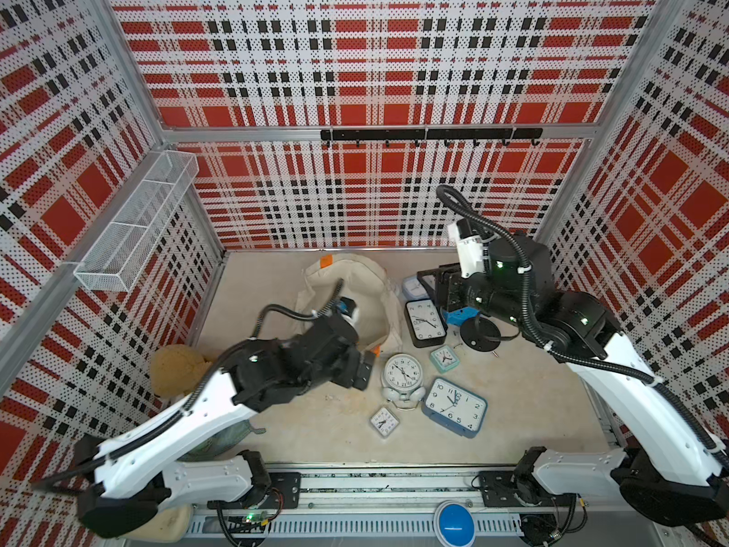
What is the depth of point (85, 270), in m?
0.634
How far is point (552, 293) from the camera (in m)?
0.447
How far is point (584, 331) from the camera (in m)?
0.392
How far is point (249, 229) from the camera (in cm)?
120.0
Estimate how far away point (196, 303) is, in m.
1.123
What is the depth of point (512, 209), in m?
1.150
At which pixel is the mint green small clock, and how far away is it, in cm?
(444, 358), 93.2 cm
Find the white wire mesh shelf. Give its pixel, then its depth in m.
(115, 261), 0.694 m
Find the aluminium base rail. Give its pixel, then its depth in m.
(339, 502), 0.736 m
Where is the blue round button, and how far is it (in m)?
(453, 520), 0.686 m
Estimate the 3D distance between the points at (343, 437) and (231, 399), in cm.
50.5
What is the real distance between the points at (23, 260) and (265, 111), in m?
0.609
